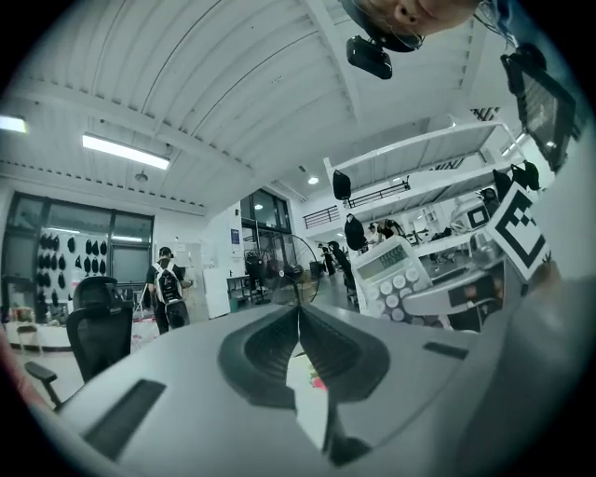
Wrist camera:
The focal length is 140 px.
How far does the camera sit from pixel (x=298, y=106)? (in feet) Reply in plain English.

Roughly 4.4 feet.

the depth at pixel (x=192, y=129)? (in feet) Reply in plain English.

About 4.1 feet.

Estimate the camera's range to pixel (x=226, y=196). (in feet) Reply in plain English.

Approximately 9.1 feet.

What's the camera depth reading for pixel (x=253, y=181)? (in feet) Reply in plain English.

7.8 feet from the camera.

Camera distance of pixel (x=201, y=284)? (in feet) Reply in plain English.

It's roughly 8.0 feet from the lens.

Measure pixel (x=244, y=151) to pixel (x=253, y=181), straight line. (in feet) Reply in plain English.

The distance is about 1.9 feet.

